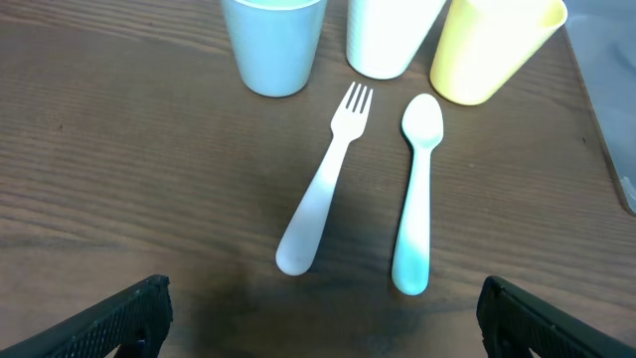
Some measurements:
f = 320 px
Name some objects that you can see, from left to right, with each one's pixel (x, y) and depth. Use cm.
1. blue cup: [274, 43]; 20.9 cm
2. white fork: [296, 251]; 19.3 cm
3. white cup: [384, 37]; 24.4 cm
4. teal spoon: [422, 122]; 25.3 cm
5. yellow cup: [482, 44]; 22.4 cm

